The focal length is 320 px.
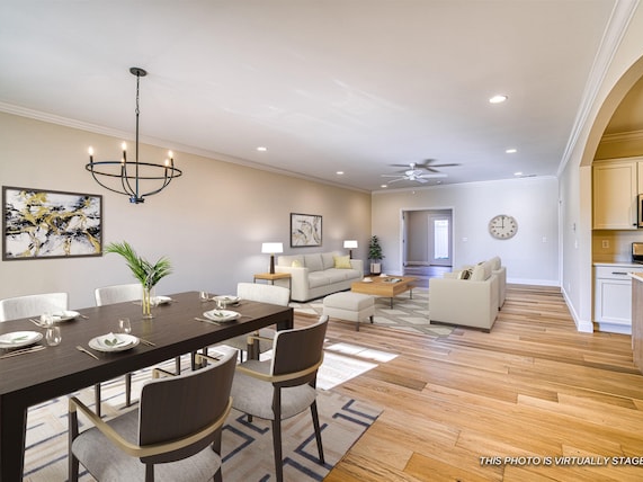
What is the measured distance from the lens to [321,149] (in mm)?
5266

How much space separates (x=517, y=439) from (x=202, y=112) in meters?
4.08

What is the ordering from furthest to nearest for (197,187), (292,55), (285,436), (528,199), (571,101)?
(528,199) → (197,187) → (571,101) → (292,55) → (285,436)

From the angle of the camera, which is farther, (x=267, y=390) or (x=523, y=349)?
(x=523, y=349)

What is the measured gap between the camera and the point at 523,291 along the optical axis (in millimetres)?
7173

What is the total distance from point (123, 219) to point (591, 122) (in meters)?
5.61

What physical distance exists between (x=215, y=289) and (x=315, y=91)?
373cm

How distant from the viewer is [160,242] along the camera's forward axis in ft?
15.5

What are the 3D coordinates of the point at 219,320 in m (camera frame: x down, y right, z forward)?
(0.49, -0.64, 2.01)

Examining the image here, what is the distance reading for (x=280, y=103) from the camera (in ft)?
11.2

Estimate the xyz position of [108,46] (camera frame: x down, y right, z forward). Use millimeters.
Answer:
(-1428, -1565, 2379)

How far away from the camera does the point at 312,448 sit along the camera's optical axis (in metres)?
1.98

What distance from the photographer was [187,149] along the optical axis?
5.06m

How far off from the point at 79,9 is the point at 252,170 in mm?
4284

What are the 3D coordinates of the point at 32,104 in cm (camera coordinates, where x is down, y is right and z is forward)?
(-144, -305, 341)

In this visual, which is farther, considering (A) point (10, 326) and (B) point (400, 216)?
(B) point (400, 216)

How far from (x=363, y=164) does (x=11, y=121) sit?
5117 mm

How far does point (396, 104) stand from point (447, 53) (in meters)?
1.00

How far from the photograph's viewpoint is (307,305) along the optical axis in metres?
5.85

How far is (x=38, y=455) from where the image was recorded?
1.92m

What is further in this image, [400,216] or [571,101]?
[400,216]

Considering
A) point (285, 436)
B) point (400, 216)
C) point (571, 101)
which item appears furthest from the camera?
point (400, 216)

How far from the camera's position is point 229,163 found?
19.0 feet
